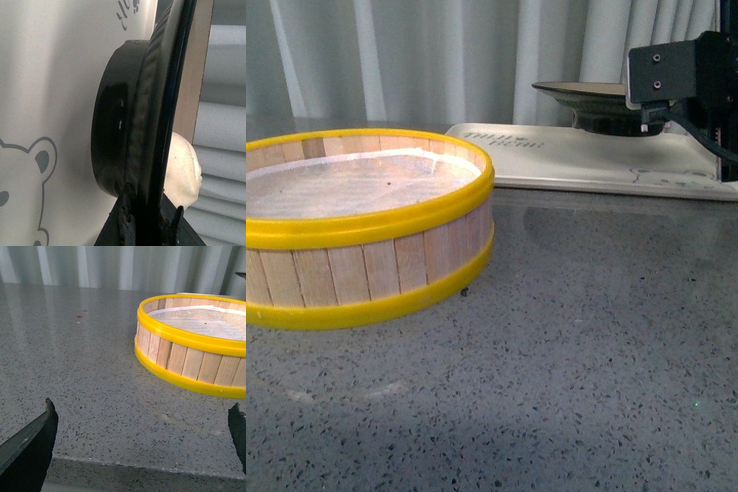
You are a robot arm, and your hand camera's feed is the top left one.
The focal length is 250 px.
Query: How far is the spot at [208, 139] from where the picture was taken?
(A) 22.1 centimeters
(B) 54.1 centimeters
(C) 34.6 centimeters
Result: C
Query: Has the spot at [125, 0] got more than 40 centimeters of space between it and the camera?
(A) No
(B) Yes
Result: A
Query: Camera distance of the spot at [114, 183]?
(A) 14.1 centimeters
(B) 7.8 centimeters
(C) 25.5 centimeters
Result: A
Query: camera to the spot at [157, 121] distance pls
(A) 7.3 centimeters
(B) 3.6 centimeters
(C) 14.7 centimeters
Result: A
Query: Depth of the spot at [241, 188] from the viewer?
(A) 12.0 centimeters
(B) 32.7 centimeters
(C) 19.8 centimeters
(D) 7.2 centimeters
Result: B
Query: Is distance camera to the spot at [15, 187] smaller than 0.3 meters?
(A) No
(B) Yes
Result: B
